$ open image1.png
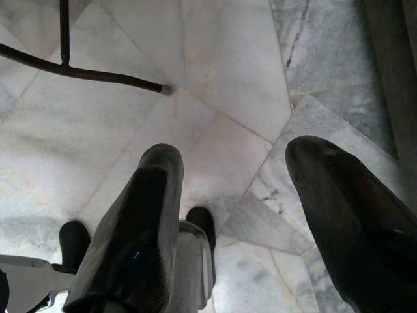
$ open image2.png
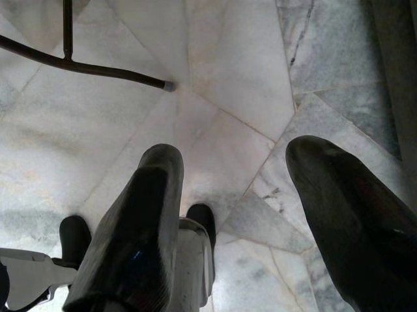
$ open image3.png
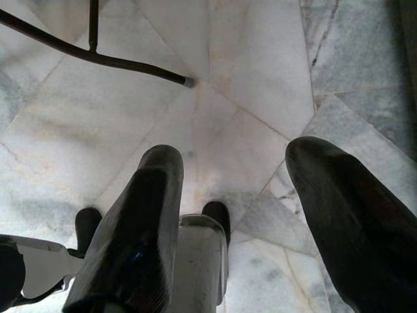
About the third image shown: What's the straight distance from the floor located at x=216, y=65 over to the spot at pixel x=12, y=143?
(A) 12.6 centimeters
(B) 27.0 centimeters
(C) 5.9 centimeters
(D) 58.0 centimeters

D

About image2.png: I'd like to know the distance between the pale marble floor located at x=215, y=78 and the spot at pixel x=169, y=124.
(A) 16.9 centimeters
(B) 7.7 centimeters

A

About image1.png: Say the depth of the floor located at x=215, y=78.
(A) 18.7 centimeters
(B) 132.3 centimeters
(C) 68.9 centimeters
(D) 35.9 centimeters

C

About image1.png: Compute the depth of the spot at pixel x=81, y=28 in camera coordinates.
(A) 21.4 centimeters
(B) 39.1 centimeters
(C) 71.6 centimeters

C

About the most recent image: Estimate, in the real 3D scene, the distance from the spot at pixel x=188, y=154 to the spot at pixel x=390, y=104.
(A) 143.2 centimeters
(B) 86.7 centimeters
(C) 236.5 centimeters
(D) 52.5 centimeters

D

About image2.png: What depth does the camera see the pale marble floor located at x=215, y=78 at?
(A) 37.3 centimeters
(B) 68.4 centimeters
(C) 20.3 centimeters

B

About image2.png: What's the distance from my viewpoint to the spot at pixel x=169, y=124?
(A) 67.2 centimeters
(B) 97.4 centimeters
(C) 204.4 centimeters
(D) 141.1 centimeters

A

